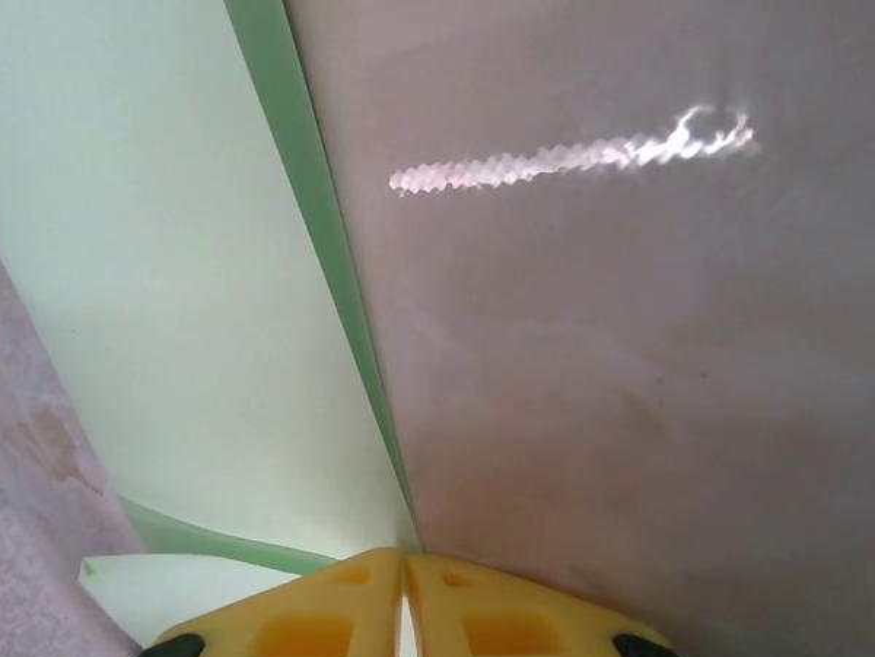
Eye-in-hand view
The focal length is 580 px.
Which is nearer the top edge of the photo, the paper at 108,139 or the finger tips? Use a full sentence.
The paper at 108,139 is nearer the top of the photo than the finger tips.

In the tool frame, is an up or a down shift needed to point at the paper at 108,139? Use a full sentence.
In the tool frame, the vertical direction toward the paper at 108,139 is up.

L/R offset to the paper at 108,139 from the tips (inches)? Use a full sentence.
In the left-right direction, the paper at 108,139 is displaced from the claw by 2.0 in left.

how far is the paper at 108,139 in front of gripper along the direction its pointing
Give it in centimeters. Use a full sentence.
Measured along the approach axis, the fingertips are short of the paper at 108,139 by 3.2 cm.

